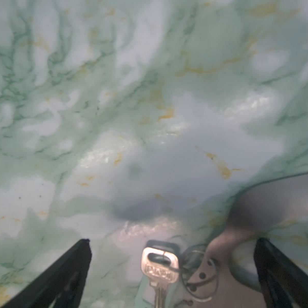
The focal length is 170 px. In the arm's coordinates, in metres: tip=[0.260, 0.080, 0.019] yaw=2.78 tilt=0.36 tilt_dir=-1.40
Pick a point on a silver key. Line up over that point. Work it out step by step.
Silver key: pixel (160, 266)
Spot straight below the gripper: (173, 233)
Error right in the picture ≈ -0.010 m
Error up in the picture ≈ -0.022 m
Picture right, in the arm's axes = (cos(yaw), sin(yaw)) = (cos(2.78), sin(2.78)) = (-0.935, 0.354)
Picture up, in the arm's axes = (-sin(yaw), cos(yaw)) = (-0.354, -0.935)
Move = error right * picture right + error up * picture up = -0.010 * (-0.935, 0.354) + (-0.022) * (-0.354, -0.935) = (0.017, 0.017) m
Target = tip + move = (0.260, 0.080) + (0.017, 0.017) = (0.277, 0.097) m
Distance to move = sqrt(0.017^2 + 0.017^2) = 0.024 m
Lined up to begin with (within 0.02 m)? 0.024 >= 0.02, so no
